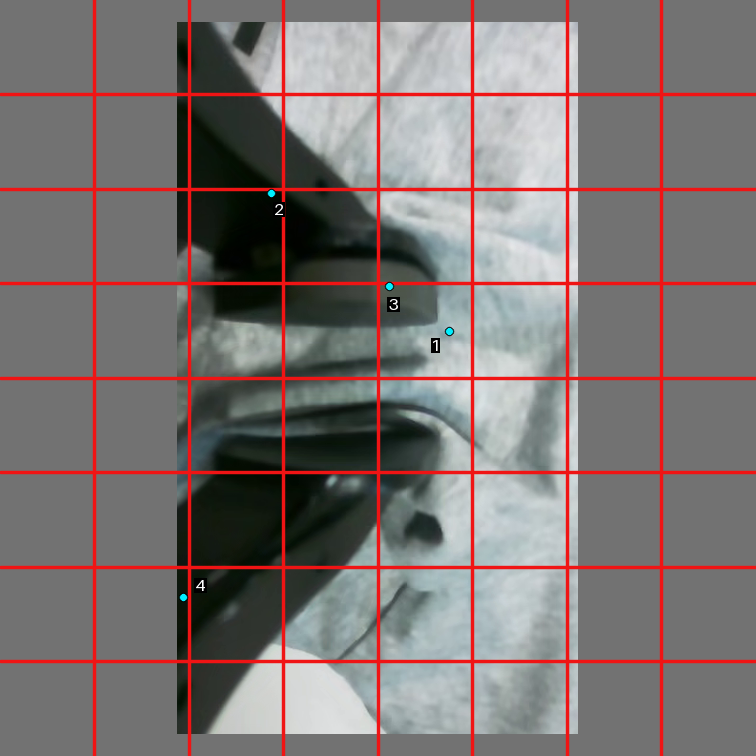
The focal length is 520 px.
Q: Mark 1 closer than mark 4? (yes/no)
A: no
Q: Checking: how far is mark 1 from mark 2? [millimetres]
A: 54
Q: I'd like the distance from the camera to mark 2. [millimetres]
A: 73
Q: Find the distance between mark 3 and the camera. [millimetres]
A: 85
